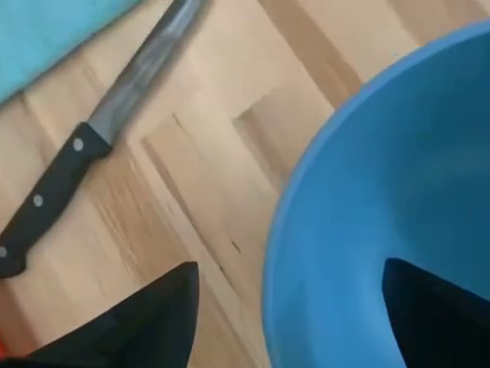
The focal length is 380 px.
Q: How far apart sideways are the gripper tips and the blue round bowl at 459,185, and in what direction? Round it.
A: 0.07 metres right
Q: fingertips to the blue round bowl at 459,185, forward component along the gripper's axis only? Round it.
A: 0.05 metres
